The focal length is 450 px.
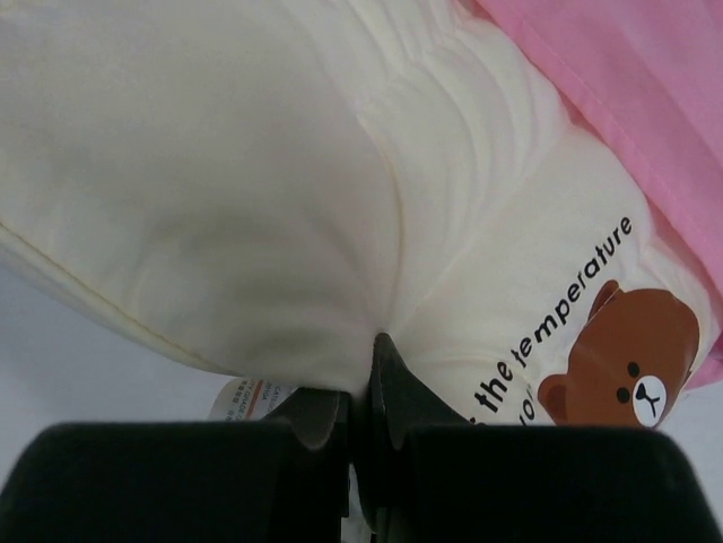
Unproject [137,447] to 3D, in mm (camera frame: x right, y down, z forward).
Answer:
(-17, 13, 33)

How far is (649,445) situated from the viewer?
0.108 feet

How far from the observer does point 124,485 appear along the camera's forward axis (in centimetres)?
3.1

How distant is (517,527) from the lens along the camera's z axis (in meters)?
0.03

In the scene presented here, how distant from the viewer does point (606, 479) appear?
31mm

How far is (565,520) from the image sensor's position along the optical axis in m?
0.03

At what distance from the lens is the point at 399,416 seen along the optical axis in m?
0.08

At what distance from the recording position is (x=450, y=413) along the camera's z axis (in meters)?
0.08

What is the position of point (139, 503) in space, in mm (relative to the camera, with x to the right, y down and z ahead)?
(-16, 16, 31)

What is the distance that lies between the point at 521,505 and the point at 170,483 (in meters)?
0.03

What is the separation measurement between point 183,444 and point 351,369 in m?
0.07

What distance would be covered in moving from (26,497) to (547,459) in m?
0.04

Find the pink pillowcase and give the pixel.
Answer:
(633,79)

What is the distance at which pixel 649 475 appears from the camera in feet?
0.10

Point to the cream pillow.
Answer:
[284, 170]
